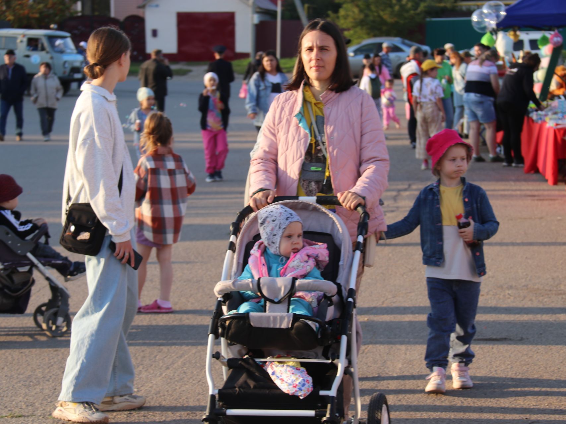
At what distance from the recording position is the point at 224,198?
10404 millimetres

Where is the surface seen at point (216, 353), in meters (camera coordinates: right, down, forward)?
(-0.31, 0.67, 3.38)

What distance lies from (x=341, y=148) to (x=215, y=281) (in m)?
3.30

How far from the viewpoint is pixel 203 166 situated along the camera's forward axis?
1294cm

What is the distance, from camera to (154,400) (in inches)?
173

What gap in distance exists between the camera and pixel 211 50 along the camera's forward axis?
4764 centimetres

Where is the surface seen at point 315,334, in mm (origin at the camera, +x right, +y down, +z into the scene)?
(143, 540, 3155)

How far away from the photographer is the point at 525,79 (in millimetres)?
12315

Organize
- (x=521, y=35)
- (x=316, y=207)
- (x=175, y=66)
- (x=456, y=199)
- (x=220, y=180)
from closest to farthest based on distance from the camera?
(x=316, y=207) → (x=456, y=199) → (x=220, y=180) → (x=521, y=35) → (x=175, y=66)

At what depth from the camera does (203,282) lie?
22.3ft

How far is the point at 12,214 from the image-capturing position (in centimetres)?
537

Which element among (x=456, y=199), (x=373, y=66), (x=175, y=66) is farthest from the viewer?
(x=175, y=66)

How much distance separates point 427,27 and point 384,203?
38775mm

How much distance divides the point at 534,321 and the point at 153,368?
2974 millimetres

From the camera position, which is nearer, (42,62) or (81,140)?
(81,140)

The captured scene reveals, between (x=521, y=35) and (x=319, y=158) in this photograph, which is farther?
(x=521, y=35)

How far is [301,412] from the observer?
3037 mm

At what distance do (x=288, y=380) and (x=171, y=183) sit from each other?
3.11 metres

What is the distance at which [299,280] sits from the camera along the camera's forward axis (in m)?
3.24

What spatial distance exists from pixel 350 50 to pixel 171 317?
94.6ft

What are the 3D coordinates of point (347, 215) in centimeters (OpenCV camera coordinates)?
(36, 2, 397)

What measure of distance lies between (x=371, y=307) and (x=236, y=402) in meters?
3.11

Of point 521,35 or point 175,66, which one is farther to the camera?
point 175,66
